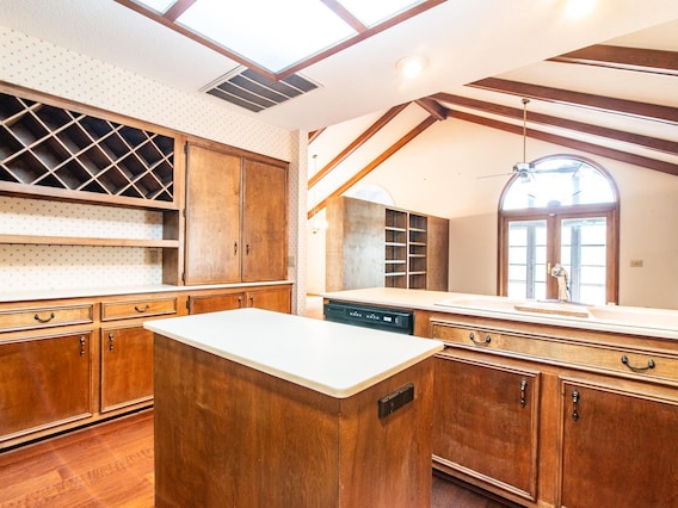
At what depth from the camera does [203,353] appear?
1.28 meters

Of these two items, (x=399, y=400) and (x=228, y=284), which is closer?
(x=399, y=400)

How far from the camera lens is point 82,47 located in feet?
7.67

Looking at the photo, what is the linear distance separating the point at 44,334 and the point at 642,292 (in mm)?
7911

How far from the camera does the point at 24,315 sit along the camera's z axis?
2.10 metres

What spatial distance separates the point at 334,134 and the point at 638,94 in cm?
487

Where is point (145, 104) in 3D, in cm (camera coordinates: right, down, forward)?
(-160, -123, 277)

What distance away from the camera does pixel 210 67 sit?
2581 millimetres

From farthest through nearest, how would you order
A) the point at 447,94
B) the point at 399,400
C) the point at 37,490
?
the point at 447,94 → the point at 37,490 → the point at 399,400

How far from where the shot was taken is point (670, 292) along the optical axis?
568 centimetres

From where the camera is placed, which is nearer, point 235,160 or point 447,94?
point 235,160

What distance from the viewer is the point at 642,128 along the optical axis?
4.54 m

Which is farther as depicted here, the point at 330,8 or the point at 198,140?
the point at 198,140

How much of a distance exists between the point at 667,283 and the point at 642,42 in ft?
15.2

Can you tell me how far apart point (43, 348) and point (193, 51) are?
2.23 meters

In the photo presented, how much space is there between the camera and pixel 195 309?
116 inches

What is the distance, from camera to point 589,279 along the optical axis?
6418 millimetres

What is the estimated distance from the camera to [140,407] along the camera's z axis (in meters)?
2.60

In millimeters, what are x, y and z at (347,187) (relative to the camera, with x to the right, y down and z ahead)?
(242, -1891, 9834)

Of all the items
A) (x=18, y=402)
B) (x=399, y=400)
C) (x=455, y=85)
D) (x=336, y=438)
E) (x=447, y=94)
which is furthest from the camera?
(x=447, y=94)

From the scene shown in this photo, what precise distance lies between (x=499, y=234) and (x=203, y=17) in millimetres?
6695

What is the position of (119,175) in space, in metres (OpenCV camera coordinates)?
(-1.81, -0.64, 2.78)

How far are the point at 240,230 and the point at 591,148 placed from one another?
626cm
